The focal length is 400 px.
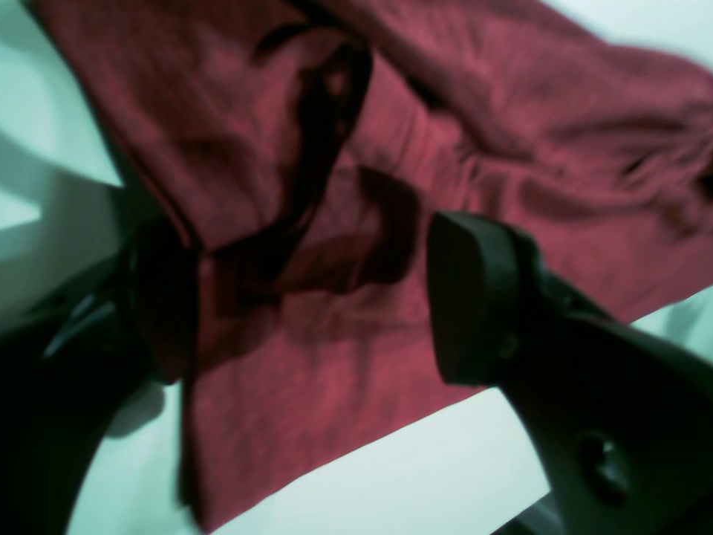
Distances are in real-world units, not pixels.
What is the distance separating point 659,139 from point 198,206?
0.241 metres

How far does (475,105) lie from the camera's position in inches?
5.83

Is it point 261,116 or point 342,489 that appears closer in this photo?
point 261,116

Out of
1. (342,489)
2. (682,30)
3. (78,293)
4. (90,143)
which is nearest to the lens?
(78,293)

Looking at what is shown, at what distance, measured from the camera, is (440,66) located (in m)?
0.140

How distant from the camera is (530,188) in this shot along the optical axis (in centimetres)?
17.7

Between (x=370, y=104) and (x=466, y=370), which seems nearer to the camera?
(x=466, y=370)

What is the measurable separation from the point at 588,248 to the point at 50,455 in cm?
22.9

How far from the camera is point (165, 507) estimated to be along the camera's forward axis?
0.125m

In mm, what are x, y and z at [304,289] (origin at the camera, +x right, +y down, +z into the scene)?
(-16, 6, 119)

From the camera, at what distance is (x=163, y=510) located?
4.93 inches

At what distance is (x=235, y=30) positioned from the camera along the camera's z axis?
0.319ft

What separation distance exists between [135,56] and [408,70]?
3.27 inches

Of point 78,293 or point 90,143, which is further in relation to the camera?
point 90,143

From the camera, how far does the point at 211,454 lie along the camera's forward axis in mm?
117

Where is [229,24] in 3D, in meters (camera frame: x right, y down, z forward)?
(-0.031, -0.059, 0.096)

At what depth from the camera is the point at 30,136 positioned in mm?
85

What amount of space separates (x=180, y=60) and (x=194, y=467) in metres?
0.115

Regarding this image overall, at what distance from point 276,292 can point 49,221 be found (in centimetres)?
5.8

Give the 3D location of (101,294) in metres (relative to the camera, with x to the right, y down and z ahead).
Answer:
(-0.046, 0.005, 0.069)

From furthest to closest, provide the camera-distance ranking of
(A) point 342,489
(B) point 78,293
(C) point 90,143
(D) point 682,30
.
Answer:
(D) point 682,30, (A) point 342,489, (C) point 90,143, (B) point 78,293

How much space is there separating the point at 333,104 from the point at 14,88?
0.076 metres

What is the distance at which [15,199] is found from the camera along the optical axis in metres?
0.086
